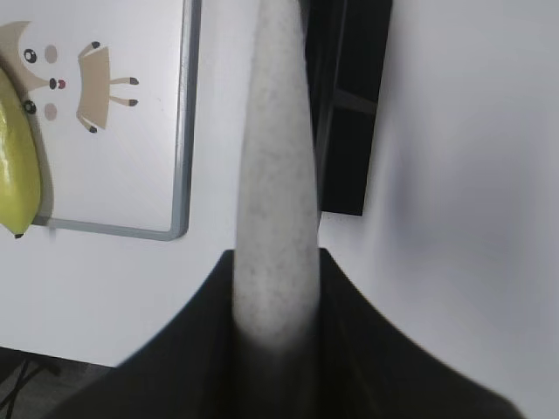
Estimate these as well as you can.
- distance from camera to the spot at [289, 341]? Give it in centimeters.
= 8.7
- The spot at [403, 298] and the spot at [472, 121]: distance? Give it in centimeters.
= 13.8
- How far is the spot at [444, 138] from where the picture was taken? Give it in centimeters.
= 30.3
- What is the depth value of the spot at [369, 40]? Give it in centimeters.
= 29.6
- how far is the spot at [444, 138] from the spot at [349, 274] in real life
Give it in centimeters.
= 12.1
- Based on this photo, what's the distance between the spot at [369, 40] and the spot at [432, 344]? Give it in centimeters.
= 23.0
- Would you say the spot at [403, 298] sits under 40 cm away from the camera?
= Yes.
